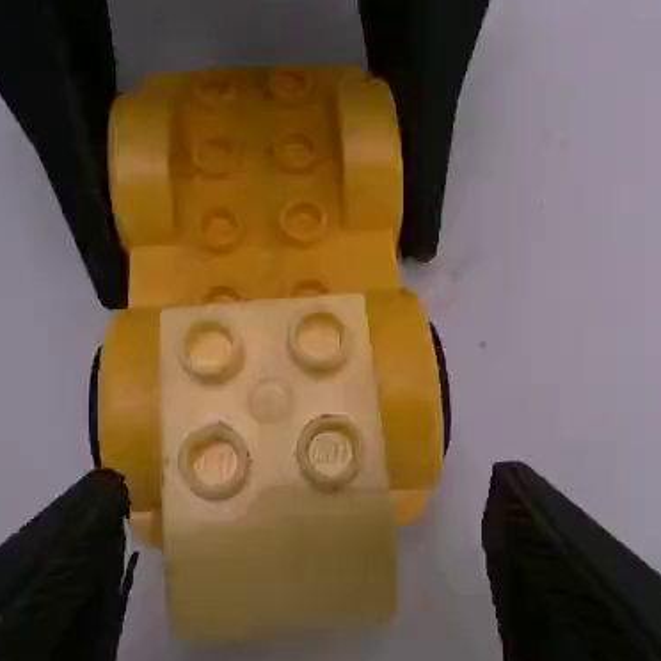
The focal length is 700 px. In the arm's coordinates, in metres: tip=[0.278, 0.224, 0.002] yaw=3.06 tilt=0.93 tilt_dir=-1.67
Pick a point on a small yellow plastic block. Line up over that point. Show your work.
Small yellow plastic block: pixel (278, 525)
Spot straight below the gripper: (311, 508)
Gap right in the picture: about -0.004 m
Gap up in the picture: about -0.002 m
Picture right, in the arm's axes = (cos(yaw), sin(yaw)) = (cos(3.06), sin(3.06)) = (-0.997, 0.082)
Picture up, in the arm's axes = (-sin(yaw), cos(yaw)) = (-0.082, -0.997)
Move = gap right * picture right + gap up * picture up = -0.004 * (-0.997, 0.082) + (-0.002) * (-0.082, -0.997) = (0.004, 0.002) m
Goal = tip + move = (0.278, 0.224) + (0.004, 0.002) = (0.282, 0.226) m
Distance to move = sqrt(0.004^2 + 0.002^2) = 0.004 m
Lined up already (within 0.02 m)? 0.004 < 0.02, so yes
